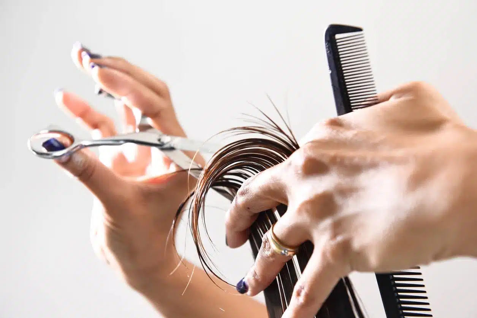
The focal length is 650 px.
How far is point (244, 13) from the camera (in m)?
0.67
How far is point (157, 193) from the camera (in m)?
0.52
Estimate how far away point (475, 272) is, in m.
0.62
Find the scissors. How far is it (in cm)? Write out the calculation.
Location: (138, 137)
Endpoints: (28, 140), (220, 147)
Size in the image = √((220 - 28)² + (147 - 140)²) = 192 px
Real size ≈ 13.9 cm
Depth = focal length · real size / size in the image = 650 · 13.9 / 192 = 47.1 cm
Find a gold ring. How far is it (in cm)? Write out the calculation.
Location: (280, 245)
Endpoints: (268, 234), (292, 256)
Size in the image = √((292 - 268)² + (256 - 234)²) = 33 px
Real size ≈ 1.8 cm
Depth = focal length · real size / size in the image = 650 · 1.8 / 33 = 35.5 cm
